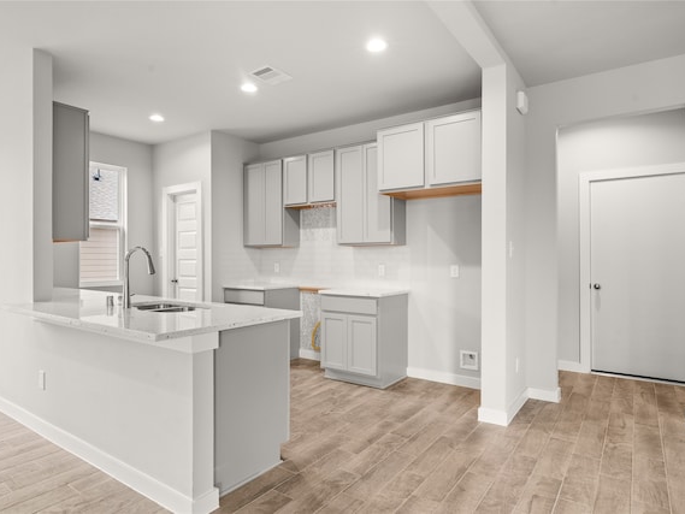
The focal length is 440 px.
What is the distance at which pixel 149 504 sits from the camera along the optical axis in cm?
217

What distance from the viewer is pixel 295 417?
11.1 ft

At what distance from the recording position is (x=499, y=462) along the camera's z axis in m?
2.66

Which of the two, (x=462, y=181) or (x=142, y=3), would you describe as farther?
(x=462, y=181)

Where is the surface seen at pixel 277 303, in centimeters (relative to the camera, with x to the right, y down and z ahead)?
(-75, 54, 509)

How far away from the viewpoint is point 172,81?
373 centimetres

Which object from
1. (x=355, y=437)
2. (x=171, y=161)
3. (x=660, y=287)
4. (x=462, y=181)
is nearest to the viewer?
(x=355, y=437)

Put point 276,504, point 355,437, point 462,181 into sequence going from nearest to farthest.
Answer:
point 276,504 → point 355,437 → point 462,181

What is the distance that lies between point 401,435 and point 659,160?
3.76m

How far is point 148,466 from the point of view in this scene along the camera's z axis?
226cm

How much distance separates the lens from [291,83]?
381 cm

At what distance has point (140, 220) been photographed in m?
5.69

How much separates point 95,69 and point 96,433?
2729 mm

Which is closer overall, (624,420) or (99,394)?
(99,394)

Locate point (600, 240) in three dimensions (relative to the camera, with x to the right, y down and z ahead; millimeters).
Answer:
(2725, -178, 4784)

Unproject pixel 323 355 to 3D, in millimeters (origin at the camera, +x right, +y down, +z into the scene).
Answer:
(-199, 1008, 4535)

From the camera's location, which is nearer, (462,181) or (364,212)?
(462,181)

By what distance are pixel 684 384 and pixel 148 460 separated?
4.74 metres

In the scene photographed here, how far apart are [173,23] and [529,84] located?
2.87 meters

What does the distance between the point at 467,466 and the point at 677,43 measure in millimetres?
3166

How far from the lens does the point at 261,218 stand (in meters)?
5.39

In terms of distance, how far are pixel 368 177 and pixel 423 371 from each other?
2.03 m

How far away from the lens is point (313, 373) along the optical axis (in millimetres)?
4685
